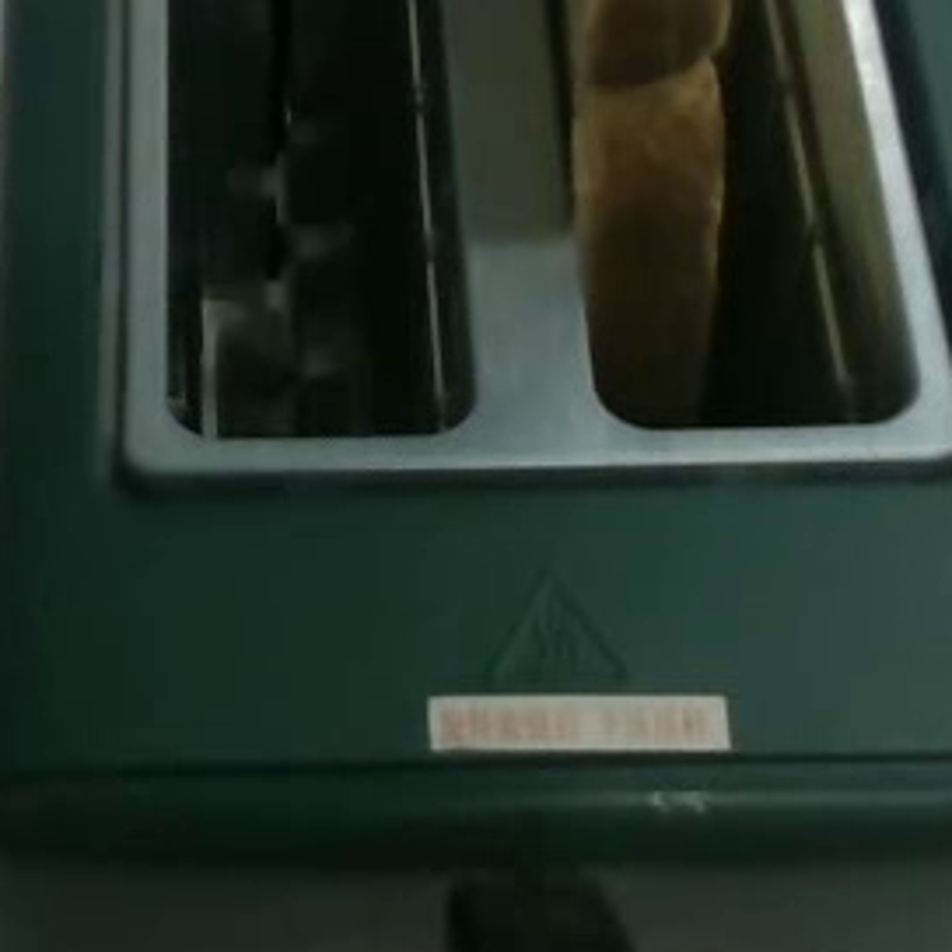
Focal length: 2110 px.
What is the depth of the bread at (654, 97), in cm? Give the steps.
Real size ≈ 1.6 cm
Endpoints: (571, 104), (717, 93)
Apparent size = √((717 - 571)² + (104 - 93)²) = 146 px
Distance = focal length × real size / apparent size = 2110 × 1.6 / 146 = 23.1 cm
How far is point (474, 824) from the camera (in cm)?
21.9
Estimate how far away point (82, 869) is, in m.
0.224
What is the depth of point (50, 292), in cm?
25.0
